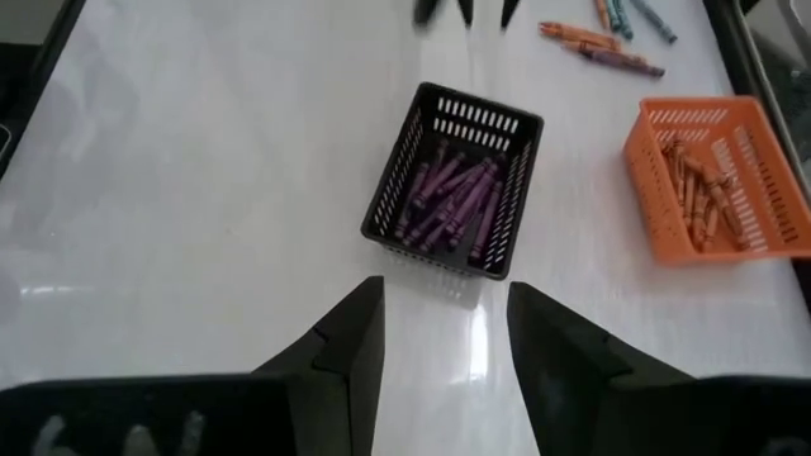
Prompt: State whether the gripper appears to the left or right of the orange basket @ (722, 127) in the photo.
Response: Left.

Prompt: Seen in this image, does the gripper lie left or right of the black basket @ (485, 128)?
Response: Left.

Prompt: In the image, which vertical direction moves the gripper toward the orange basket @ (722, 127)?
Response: Up.

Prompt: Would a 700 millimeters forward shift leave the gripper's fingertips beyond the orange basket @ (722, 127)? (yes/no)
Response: Yes.

